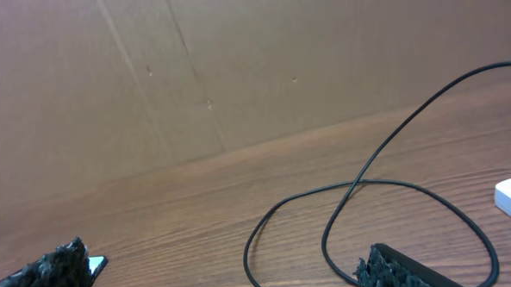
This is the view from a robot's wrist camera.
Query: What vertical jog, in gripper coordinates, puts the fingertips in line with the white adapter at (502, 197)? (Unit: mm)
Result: Move the gripper 85 mm down.
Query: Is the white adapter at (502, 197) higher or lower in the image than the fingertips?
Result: In the image, the white adapter at (502, 197) appears higher than the fingertips.
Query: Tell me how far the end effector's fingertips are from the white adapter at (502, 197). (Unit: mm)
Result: 329 mm, roughly.
